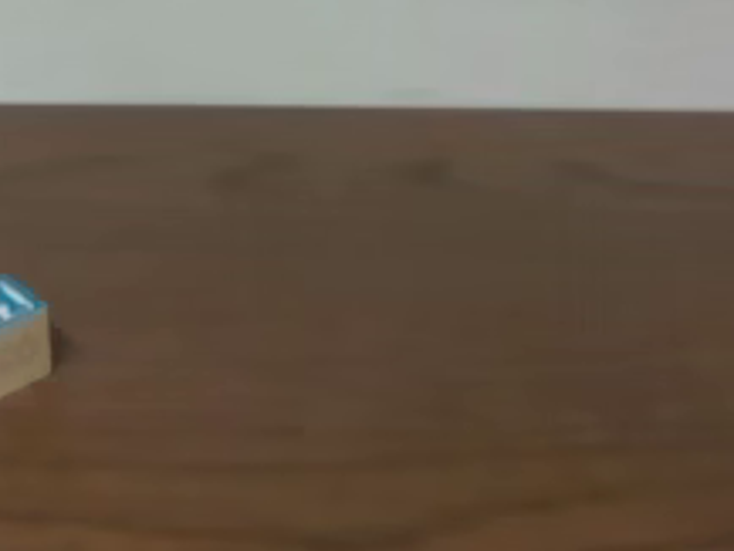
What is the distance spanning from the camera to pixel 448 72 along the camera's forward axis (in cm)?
61.5

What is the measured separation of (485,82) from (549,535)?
0.323 meters

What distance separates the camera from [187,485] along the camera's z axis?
13.76 inches

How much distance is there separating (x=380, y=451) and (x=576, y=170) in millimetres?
240

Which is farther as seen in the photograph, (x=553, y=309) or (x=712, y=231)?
(x=712, y=231)

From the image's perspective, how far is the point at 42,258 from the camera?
457mm

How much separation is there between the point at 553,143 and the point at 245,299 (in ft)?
0.709

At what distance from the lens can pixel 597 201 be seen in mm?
545

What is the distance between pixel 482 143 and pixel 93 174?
19.8 centimetres

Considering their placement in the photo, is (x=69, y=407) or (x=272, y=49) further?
(x=272, y=49)

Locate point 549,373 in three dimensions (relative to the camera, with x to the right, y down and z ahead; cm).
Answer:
(6.2, 3.5, 42.2)

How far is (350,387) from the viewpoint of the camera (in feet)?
1.322

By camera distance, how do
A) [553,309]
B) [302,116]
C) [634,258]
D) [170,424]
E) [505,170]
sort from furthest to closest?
1. [302,116]
2. [505,170]
3. [634,258]
4. [553,309]
5. [170,424]

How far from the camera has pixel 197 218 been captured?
0.498m

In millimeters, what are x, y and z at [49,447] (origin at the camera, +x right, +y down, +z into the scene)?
(-105, 58, 357)

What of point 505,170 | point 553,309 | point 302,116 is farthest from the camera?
point 302,116

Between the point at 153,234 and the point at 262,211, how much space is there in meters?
0.054

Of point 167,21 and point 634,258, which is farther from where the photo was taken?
point 167,21

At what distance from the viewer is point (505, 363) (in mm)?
425

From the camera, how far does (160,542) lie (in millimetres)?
327

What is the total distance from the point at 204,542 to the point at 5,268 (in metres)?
0.177

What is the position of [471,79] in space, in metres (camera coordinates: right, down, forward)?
(0.052, -0.105, 0.618)

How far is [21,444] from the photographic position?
357 millimetres
